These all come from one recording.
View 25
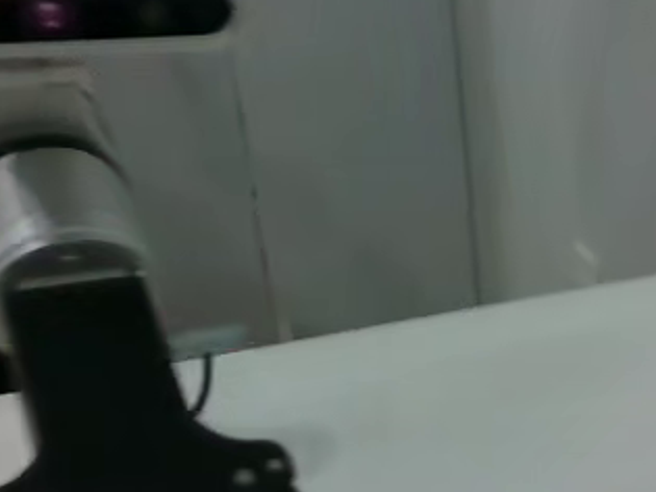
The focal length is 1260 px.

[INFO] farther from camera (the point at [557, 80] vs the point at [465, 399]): point at [557, 80]
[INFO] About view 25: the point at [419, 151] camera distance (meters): 2.1
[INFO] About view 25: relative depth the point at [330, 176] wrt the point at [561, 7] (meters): 0.6
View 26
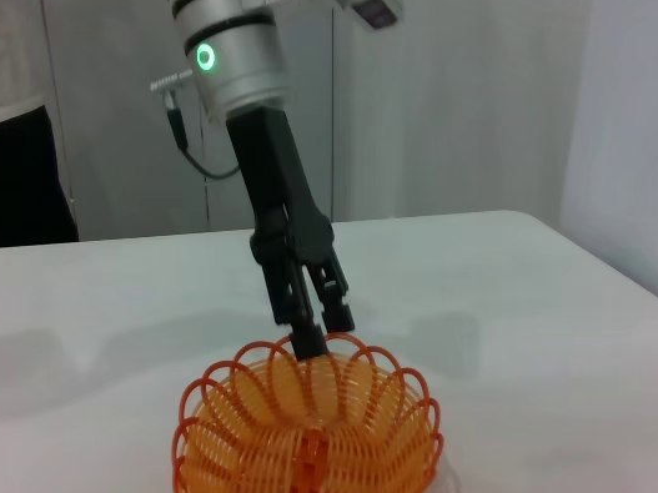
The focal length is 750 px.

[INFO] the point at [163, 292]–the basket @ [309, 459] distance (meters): 0.3
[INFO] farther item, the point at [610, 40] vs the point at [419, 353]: point at [610, 40]
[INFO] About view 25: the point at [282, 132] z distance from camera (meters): 2.1
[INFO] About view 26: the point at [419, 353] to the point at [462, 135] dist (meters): 0.9
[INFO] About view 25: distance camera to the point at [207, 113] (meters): 2.0
